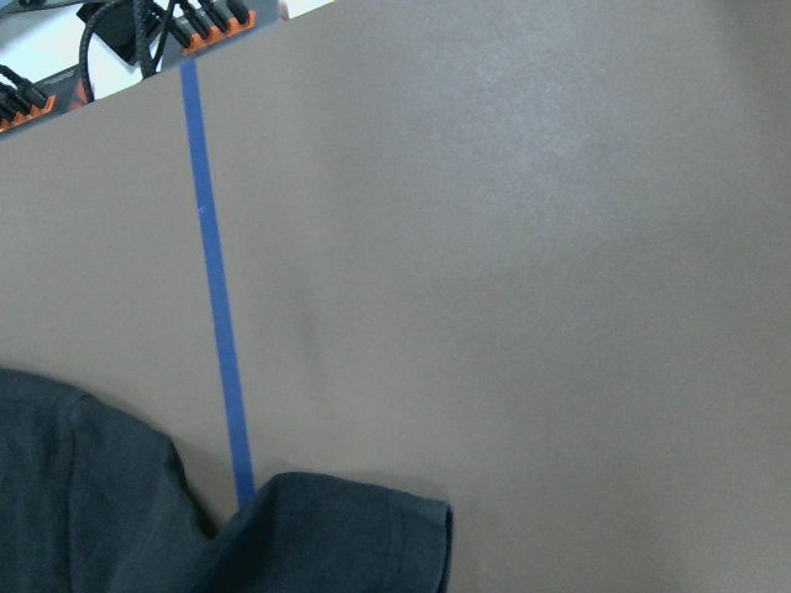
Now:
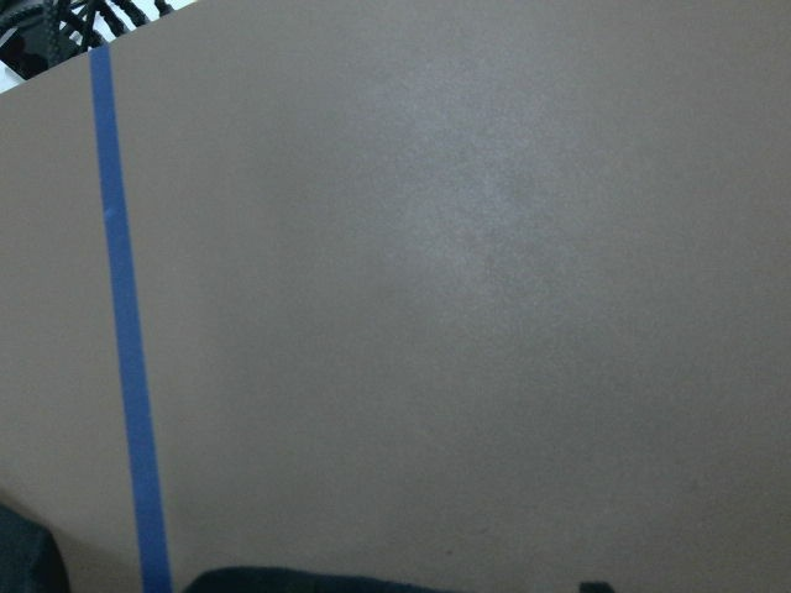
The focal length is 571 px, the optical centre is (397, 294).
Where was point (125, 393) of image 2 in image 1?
[218, 349]
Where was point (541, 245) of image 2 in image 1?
[517, 272]
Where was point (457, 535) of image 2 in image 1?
[440, 464]
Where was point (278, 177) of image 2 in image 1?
[329, 196]
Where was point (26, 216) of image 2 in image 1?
[137, 206]
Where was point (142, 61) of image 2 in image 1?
[223, 81]
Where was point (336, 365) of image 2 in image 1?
[366, 344]
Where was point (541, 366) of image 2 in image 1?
[506, 359]
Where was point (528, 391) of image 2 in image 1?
[495, 375]
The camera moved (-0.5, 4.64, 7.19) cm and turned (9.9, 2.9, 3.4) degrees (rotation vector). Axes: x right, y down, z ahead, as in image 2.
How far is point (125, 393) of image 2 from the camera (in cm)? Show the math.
Same point in image 1: (218, 349)
Lens distortion: small
Without the rotation = (218, 349) rotated by (-9.9, -2.9, -3.4) degrees = (186, 465)
Parallax in y = 465 - 393 = 72 px
Pixels from centre = 465 - 294 = 171 px
Depth = (focal length × move down - pixels from centre × move ahead) / parallax = (571 × 4.64 - 171 × 7.19) / 72 = (2649.44 - 1229.49) / 72 = 1419.95 / 72 = 19.7 cm
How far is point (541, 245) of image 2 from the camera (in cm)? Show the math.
Same point in image 1: (517, 272)
Lens distortion: small
Without the rotation = (517, 272) rotated by (-9.9, -2.9, -3.4) degrees = (489, 365)
Parallax in y = 365 - 245 = 120 px
Pixels from centre = 365 - 294 = 71 px
Depth = (focal length × move down - pixels from centre × move ahead) / parallax = (571 × 4.64 - 71 × 7.19) / 120 = (2649.44 - 510.49) / 120 = 2138.95 / 120 = 17.8 cm
